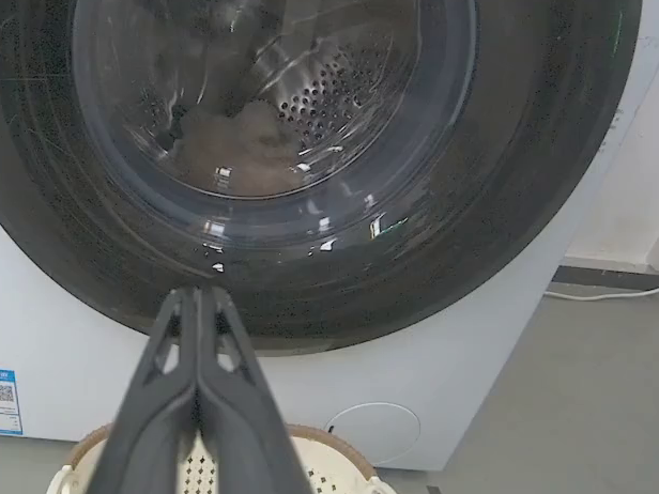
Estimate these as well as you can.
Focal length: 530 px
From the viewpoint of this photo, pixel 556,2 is 39.9 cm away.
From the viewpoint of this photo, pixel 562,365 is 102.8 cm away.
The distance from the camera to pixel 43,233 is 40.7 cm.
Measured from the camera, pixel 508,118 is 43.1 cm away.
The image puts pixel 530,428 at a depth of 86.6 cm.
